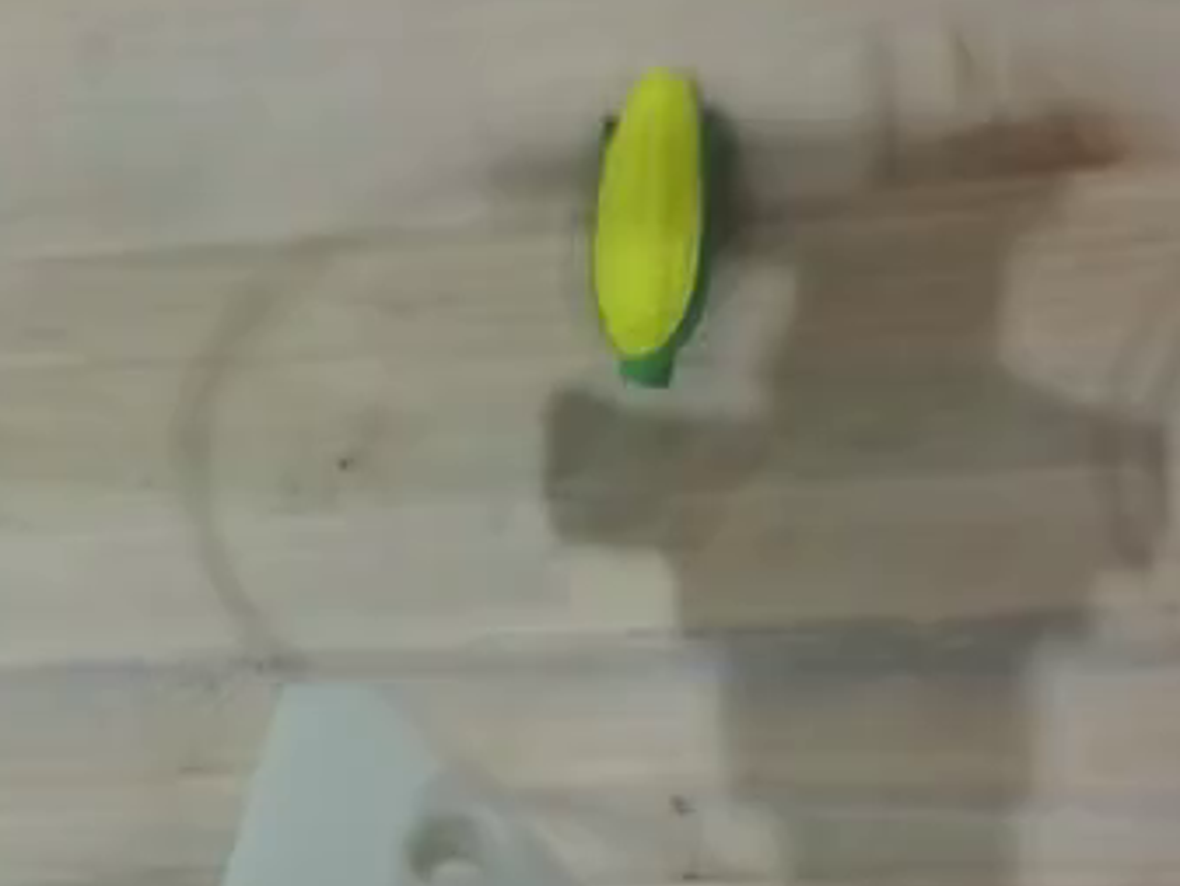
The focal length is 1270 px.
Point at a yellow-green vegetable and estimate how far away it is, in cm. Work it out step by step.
Position in the image: (653, 222)
Endpoints: (637, 382), (668, 72)
Size in the image = sqrt((668 - 637)**2 + (382 - 72)**2) = 312 px
Real size ~ 9.0 cm
Distance = focal length * real size / size in the image = 1270 * 9.0 / 312 = 36.6 cm
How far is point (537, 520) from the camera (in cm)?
42.0
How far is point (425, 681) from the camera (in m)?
0.435
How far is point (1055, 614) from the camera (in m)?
0.411
